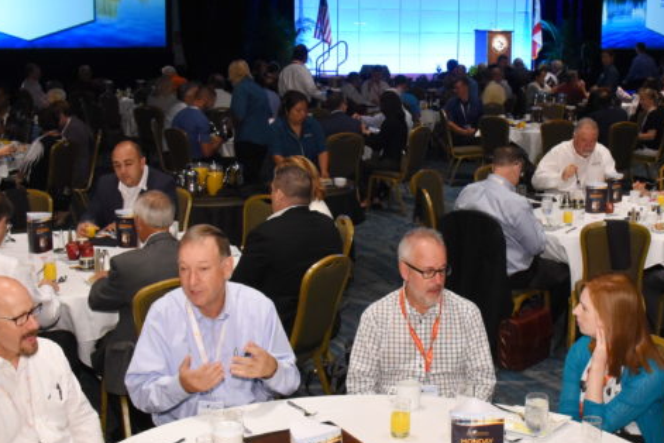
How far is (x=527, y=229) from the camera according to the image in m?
6.68

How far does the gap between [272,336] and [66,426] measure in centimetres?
85

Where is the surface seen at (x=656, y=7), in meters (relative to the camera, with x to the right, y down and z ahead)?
(6.90, -4.58, 23.24)

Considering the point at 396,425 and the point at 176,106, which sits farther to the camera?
the point at 176,106

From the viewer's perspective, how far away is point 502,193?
6.62m

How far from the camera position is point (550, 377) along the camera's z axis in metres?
6.53

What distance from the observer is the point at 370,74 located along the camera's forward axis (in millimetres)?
17003

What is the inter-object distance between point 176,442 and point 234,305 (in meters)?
0.80

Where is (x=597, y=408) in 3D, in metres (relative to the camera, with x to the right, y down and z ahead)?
(0.93, 0.66, 3.85)

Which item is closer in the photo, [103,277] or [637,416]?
[637,416]

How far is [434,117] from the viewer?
47.4ft

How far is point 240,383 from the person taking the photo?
4.26 m

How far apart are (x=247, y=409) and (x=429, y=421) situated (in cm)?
64

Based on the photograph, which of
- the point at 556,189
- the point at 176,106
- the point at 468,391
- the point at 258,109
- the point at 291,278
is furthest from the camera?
the point at 176,106

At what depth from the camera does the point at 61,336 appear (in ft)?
19.0

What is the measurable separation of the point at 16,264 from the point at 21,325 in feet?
5.40

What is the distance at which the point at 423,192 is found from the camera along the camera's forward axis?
762 centimetres

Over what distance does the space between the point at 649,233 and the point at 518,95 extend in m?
9.15

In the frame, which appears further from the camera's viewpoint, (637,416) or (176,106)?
(176,106)

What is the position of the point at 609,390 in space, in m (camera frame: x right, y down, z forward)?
(0.98, 0.60, 3.87)

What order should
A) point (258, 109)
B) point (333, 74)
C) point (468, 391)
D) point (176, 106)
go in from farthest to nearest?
point (333, 74), point (176, 106), point (258, 109), point (468, 391)

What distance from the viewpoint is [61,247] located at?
259 inches

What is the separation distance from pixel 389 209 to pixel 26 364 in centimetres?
808
